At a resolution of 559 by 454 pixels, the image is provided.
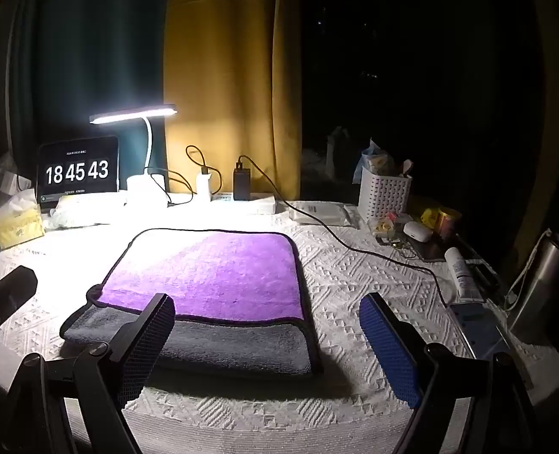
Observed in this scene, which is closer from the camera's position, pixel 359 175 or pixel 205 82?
pixel 205 82

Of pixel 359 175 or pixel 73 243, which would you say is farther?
pixel 359 175

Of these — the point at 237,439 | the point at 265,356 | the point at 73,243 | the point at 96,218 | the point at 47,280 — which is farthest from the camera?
the point at 96,218

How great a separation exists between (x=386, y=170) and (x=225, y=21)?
1.551ft

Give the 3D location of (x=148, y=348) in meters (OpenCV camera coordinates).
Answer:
(-0.047, 0.044, 0.079)

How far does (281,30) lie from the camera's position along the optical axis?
1.355 feet

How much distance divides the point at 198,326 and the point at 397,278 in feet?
1.004

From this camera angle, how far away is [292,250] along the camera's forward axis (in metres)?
0.448

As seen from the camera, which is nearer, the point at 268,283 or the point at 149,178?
the point at 268,283

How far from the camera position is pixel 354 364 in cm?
25.0

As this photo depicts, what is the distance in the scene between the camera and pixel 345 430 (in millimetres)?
180

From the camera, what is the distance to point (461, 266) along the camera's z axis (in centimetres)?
37.2

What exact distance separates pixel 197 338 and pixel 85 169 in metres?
0.541

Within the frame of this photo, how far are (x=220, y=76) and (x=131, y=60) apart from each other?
0.232m

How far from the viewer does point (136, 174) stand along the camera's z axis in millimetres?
587

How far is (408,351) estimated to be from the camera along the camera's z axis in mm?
72

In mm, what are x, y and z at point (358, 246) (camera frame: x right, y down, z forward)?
(149, 37, 481)

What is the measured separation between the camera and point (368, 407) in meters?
0.201

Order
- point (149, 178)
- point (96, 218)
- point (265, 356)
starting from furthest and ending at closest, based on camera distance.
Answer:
point (149, 178), point (96, 218), point (265, 356)

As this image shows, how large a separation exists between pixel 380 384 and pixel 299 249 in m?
0.280

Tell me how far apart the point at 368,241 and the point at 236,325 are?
12.57 inches

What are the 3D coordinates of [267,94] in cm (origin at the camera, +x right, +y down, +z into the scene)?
(-2.3, -28.3, 51.2)

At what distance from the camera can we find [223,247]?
44.2 centimetres
